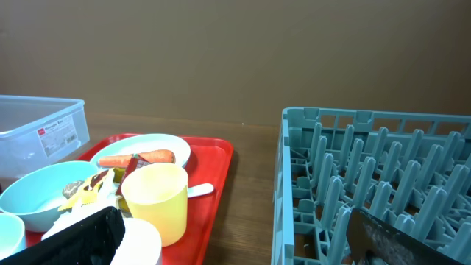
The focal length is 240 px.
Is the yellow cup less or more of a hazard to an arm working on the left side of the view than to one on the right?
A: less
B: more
B
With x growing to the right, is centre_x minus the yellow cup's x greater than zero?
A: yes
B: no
A
